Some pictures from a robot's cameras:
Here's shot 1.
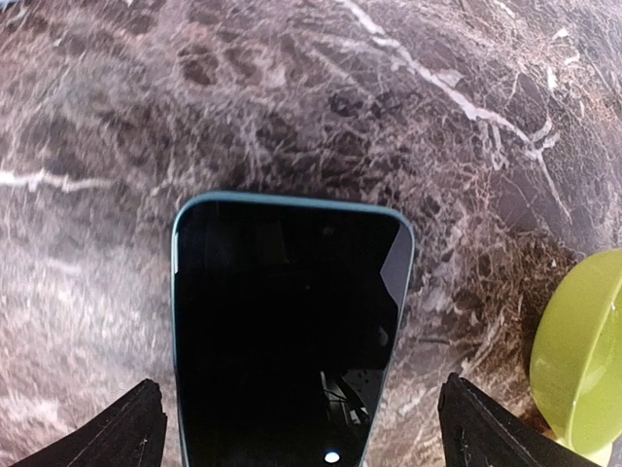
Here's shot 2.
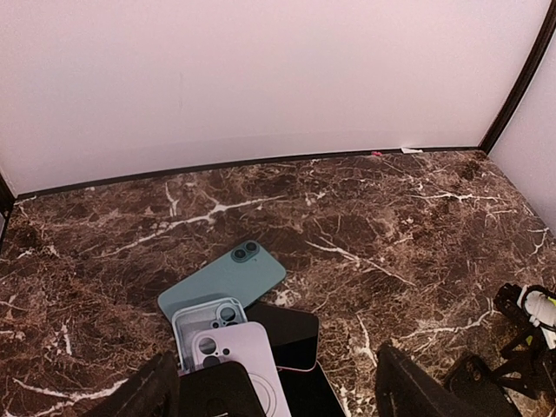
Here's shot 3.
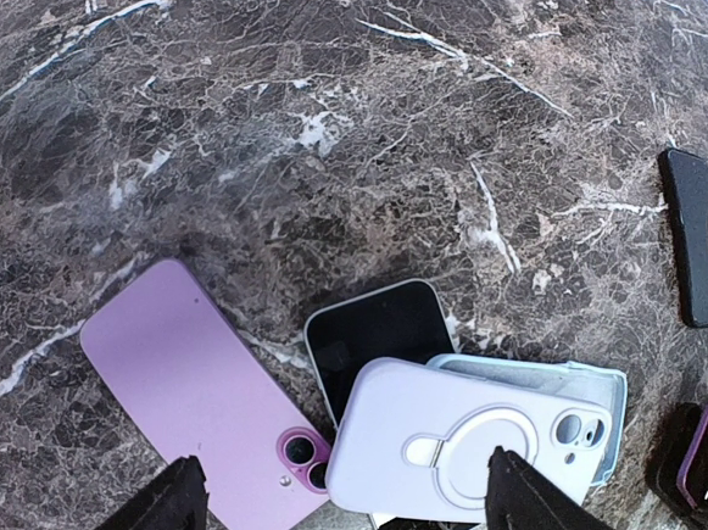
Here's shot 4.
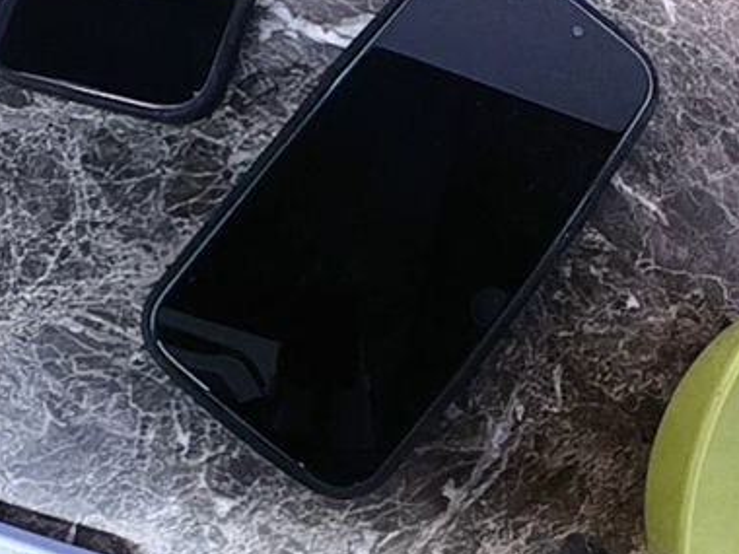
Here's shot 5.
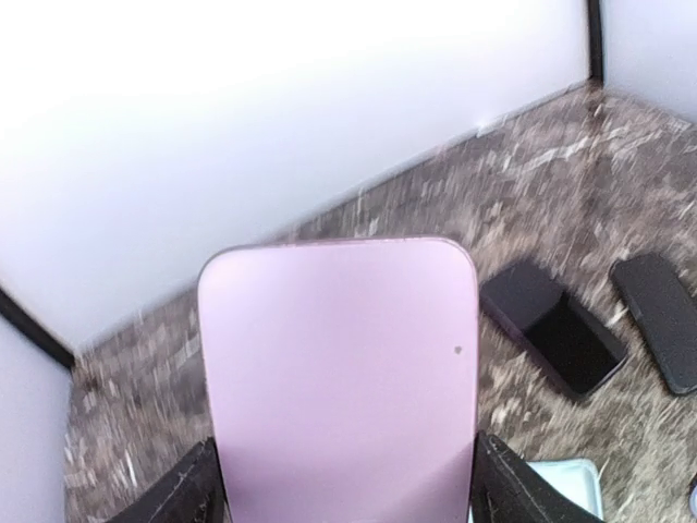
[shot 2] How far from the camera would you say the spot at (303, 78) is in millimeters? 437 mm
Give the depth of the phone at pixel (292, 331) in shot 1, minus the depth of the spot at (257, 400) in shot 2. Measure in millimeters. -116 mm
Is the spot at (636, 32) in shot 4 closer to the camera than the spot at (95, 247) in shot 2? yes
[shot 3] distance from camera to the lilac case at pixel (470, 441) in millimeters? 180 mm
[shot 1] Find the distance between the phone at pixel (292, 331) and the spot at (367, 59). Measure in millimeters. 107 mm
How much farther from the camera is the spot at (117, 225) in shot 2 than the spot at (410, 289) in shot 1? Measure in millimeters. 253 mm
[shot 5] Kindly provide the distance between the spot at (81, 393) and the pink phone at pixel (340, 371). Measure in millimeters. 550 mm
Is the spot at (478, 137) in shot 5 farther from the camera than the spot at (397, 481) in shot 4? yes
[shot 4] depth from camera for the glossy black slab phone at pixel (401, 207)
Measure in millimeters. 166 mm
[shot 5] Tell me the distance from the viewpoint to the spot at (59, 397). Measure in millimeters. 465 mm
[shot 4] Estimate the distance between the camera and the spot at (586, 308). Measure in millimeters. 179 mm
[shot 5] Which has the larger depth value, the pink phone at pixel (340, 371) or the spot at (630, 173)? the spot at (630, 173)
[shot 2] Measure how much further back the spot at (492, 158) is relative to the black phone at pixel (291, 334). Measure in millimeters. 434 mm
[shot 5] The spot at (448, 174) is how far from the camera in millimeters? 511 mm
